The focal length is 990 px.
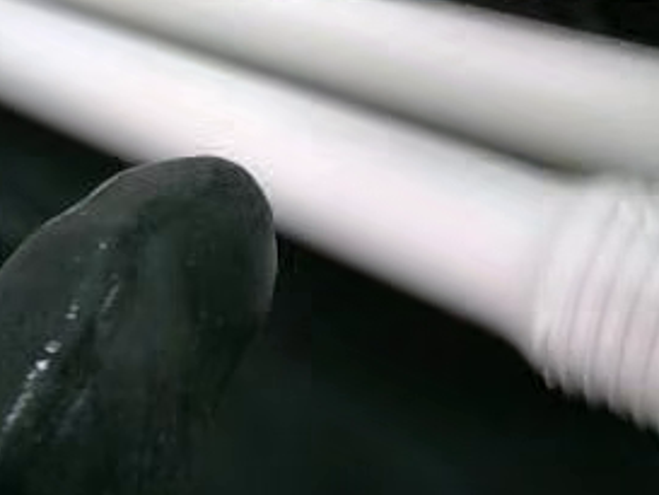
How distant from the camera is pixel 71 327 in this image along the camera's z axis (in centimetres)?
6.8

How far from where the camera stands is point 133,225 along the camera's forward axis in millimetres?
79

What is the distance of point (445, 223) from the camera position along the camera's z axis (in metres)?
0.22

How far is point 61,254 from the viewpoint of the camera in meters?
0.07

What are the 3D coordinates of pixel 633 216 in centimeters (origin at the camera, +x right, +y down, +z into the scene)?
(6.3, -0.6, 20.0)

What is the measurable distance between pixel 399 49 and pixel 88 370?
0.670ft

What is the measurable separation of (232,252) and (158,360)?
0.75 inches

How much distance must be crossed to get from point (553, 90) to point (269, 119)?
7.2cm

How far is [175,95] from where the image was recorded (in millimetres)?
268

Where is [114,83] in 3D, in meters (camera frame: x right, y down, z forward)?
(-0.059, -0.046, 0.280)

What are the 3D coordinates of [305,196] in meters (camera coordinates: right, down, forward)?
(-0.005, -0.012, 0.239)

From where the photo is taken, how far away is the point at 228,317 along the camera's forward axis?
9.2cm

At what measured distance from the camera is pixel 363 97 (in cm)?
27.1

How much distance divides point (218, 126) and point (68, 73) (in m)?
0.06

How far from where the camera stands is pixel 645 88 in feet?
0.74

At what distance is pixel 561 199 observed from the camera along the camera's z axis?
0.688 feet
